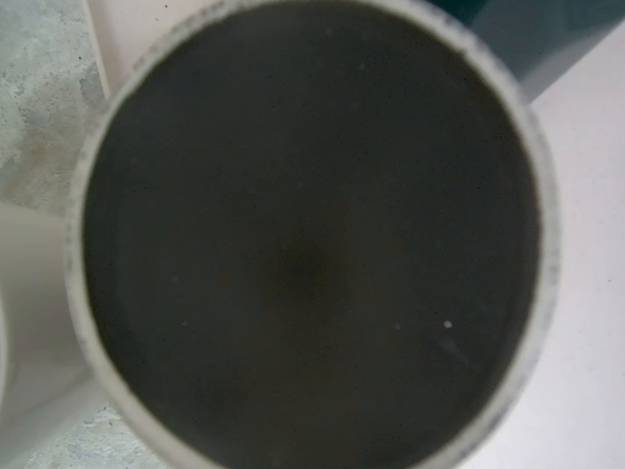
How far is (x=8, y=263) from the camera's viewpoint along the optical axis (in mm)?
73

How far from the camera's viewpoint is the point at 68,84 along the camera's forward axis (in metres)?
0.155

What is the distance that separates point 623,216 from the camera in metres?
0.145

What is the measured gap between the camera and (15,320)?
68mm

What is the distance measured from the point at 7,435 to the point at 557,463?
0.630ft

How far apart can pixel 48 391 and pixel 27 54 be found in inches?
6.38

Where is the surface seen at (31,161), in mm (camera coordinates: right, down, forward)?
(-139, -34, 152)

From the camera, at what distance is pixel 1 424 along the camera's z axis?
0.065m

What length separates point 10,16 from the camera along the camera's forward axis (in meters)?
0.158

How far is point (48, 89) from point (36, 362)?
14.1cm

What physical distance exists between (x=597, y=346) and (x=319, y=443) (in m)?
0.146

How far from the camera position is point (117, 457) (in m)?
0.140

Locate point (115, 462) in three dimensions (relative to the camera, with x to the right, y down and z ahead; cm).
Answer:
(-9.5, 10.2, 13.9)

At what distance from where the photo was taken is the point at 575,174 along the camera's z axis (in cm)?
14.6

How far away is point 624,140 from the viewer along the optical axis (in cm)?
14.7

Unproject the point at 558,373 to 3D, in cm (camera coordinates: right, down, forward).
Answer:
(10.0, 5.4, 14.0)

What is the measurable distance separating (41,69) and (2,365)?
15.2cm

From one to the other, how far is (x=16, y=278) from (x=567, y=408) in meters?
0.197
